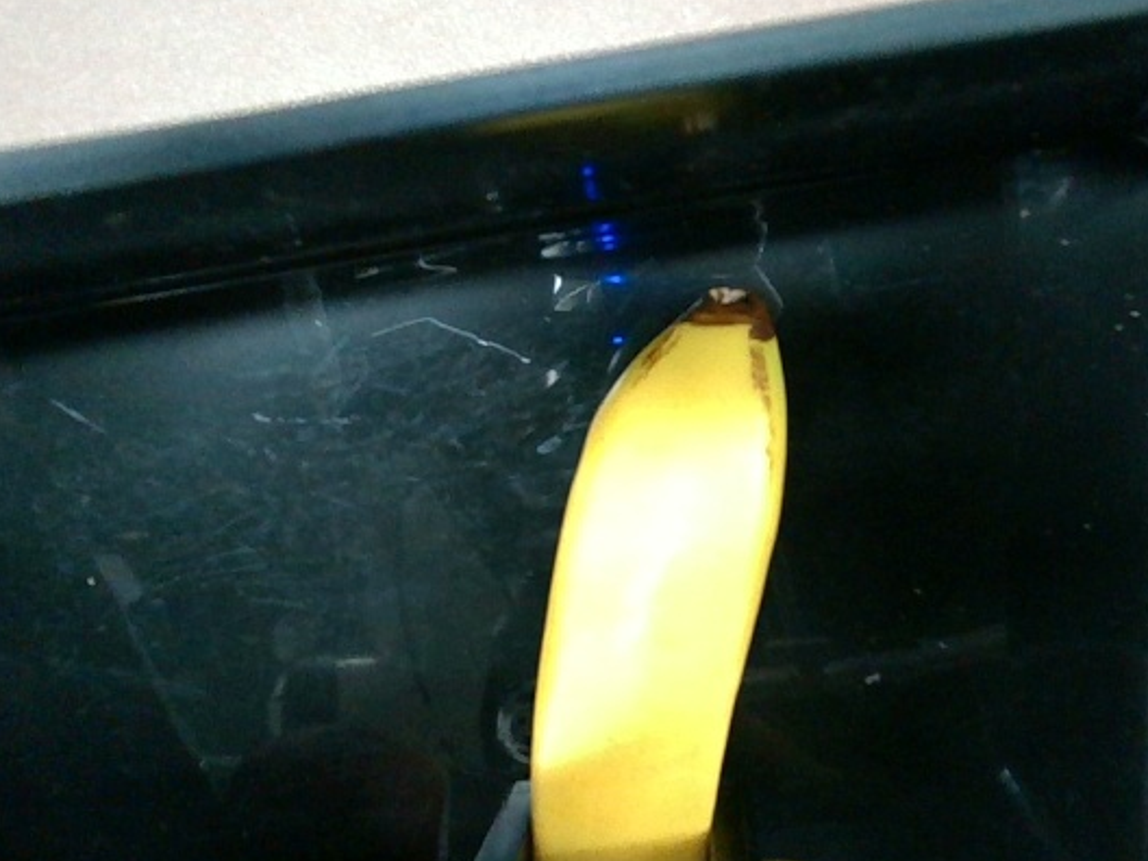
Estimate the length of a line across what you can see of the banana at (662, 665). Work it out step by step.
Real size ≈ 3.2 cm
Opposite edges: (543, 646), (740, 678)
Size in the image = √((740 − 543)² + (678 − 646)²) = 200 px
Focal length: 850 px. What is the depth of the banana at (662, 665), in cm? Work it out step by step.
Distance = focal length × real size ÷ size in the image = 850 × 3.2 ÷ 200 = 13.6 cm
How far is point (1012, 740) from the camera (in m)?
0.208
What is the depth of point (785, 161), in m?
0.141
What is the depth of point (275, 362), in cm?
17.0
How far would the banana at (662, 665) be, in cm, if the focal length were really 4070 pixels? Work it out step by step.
Distance = focal length × real size ÷ size in the image = 4070 × 3.2 ÷ 200 = 65.1 cm
